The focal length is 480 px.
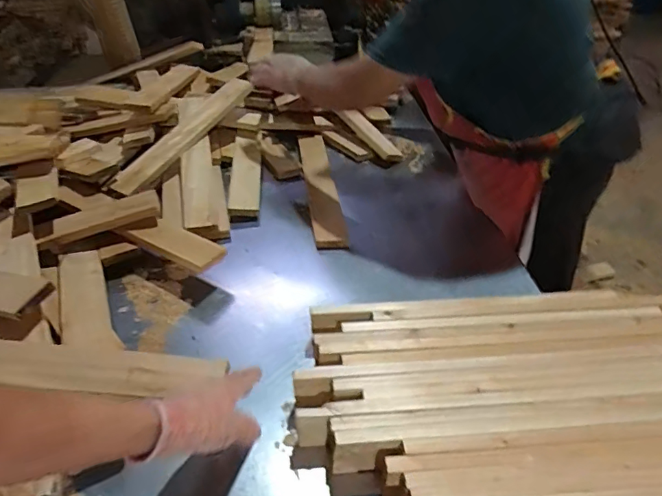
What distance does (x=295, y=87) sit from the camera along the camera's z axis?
123.1cm

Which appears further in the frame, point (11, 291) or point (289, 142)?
point (289, 142)

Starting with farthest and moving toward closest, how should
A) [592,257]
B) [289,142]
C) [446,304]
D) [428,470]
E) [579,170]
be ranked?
[592,257]
[289,142]
[579,170]
[446,304]
[428,470]

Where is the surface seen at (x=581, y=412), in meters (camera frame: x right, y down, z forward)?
(0.314, 0.206, 0.609)

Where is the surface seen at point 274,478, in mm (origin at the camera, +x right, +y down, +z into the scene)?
(-71, 289, 608)

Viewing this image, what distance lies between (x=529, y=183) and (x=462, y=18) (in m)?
0.341

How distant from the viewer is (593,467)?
551mm

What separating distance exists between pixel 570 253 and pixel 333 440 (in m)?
0.765

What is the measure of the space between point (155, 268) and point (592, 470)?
0.752m

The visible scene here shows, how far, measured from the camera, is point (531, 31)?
0.974 metres

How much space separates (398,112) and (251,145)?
57.8cm

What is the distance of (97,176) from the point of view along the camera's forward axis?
1.013 meters

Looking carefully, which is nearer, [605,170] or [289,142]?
[605,170]

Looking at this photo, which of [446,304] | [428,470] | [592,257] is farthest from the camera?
[592,257]

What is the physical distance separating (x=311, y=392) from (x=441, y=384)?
17.3 centimetres

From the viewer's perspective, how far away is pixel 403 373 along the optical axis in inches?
25.86

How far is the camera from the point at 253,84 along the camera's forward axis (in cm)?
119.9

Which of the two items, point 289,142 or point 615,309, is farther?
point 289,142

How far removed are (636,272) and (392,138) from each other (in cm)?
129.8

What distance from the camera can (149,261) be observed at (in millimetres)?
907

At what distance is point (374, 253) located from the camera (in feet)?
3.943

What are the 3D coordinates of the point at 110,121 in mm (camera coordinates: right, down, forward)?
(-569, -326, 1248)

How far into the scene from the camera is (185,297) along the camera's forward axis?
0.858 meters
